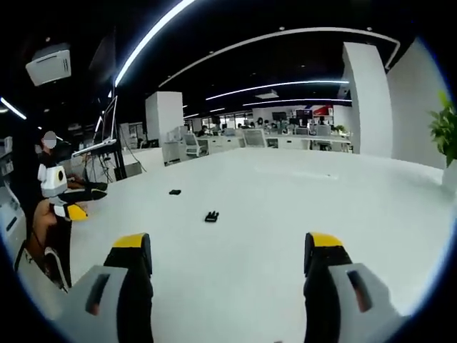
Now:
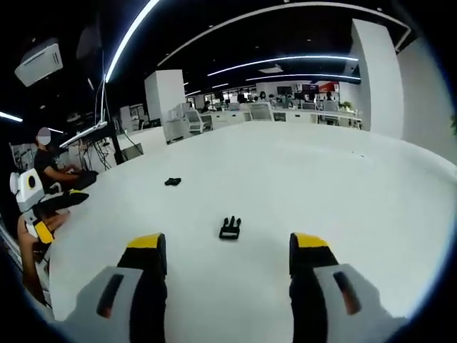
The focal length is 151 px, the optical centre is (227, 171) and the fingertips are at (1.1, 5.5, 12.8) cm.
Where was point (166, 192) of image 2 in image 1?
[167, 201]
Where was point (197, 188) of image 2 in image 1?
[196, 200]
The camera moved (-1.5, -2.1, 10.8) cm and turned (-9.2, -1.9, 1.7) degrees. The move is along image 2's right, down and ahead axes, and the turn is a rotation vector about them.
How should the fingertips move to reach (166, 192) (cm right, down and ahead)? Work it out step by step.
Same point in image 1: (167, 201)
Lens distortion: too large to triangulate
Estimated depth: about 27.9 cm
Right of the camera: about -12.2 cm
Down from the camera: about 4.2 cm
From the fingertips = (right, down, depth) - fingertips = (-12.2, 4.2, 27.9) - (1.1, 5.5, 12.8) = (-13.3, -1.3, 15.1) cm
If I closed now, would that point be between the fingertips? no
